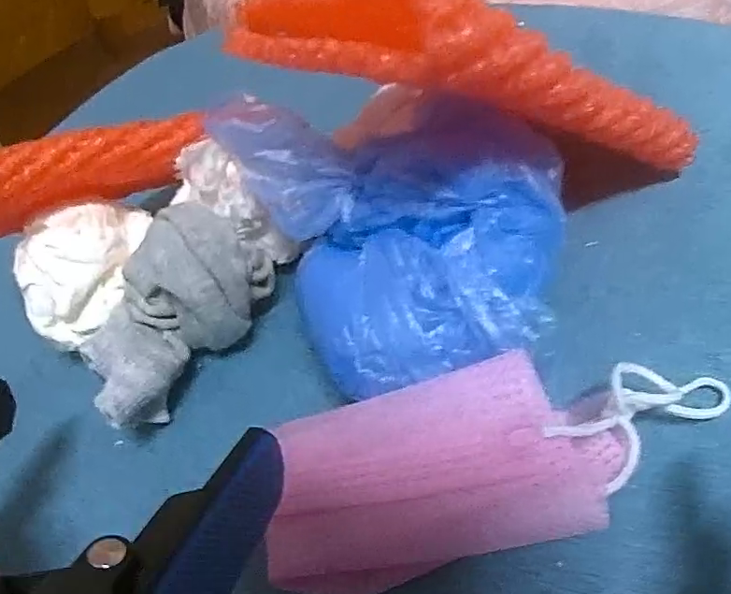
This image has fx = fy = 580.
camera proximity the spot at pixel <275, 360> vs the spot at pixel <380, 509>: the spot at pixel <380, 509>
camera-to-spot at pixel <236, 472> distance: 10.1cm
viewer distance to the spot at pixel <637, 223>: 17.9cm
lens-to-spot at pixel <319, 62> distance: 12.2cm
